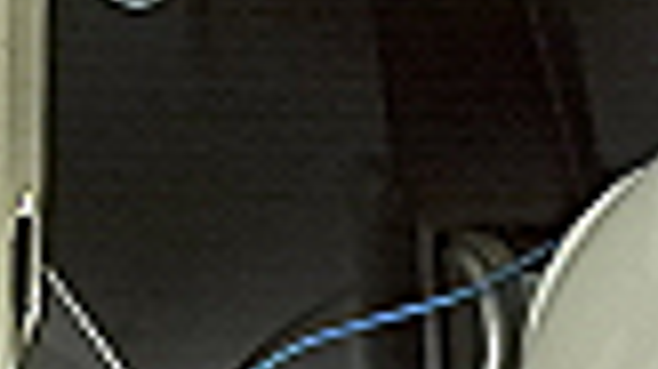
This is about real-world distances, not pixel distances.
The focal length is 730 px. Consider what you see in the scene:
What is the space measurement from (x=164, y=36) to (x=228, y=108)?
0.06 m

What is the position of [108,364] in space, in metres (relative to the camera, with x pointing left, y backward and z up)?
(0.123, -0.423, -0.102)

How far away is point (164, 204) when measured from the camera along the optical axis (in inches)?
17.83

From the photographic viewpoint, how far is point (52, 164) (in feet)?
1.45

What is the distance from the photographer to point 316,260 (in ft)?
1.52

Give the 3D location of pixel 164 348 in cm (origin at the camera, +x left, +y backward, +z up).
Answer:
(9.3, -42.8, -9.4)

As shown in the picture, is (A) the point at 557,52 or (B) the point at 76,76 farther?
(A) the point at 557,52

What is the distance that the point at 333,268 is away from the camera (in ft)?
1.52

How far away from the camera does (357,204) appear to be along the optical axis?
47.9 cm

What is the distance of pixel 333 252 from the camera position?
46.8 cm

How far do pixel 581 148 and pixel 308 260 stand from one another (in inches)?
10.70

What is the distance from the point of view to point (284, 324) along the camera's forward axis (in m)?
0.45

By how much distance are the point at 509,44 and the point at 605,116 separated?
0.340ft

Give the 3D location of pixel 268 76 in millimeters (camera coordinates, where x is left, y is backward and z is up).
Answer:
(40, -492, 73)

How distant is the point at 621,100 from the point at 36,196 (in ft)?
1.50

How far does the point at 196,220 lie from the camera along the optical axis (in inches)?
17.90

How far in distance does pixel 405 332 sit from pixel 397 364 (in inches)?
0.79

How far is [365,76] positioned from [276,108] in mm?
69

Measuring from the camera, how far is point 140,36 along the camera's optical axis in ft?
1.56
